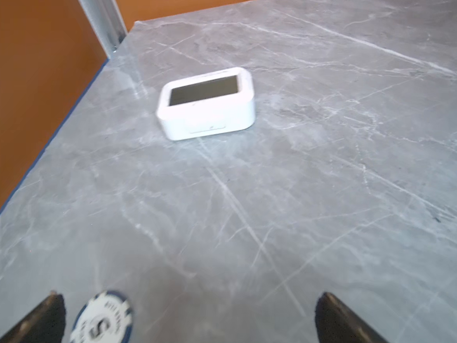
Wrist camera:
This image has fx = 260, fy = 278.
(1) Measured horizontally, which side edge of the photo is a shorter distance from the poker chip @ (103, 325): right or left?
Solution: left
(2) Trimming the picture from its right side, which would disappear sooner: the white timer or the poker chip @ (103, 325)?
Solution: the white timer
